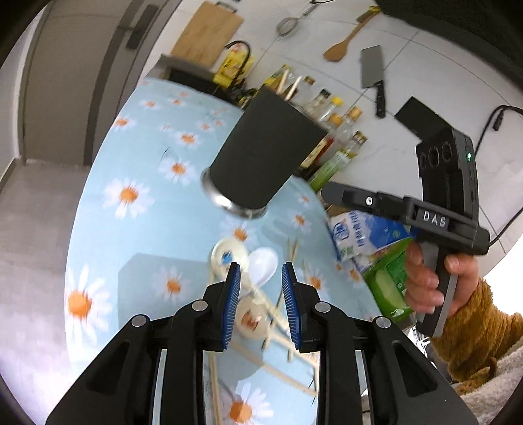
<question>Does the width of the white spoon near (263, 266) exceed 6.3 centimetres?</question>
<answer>No</answer>
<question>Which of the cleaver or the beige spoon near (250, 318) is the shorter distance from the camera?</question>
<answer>beige spoon</answer>
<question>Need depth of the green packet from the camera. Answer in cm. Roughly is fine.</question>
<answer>34</answer>
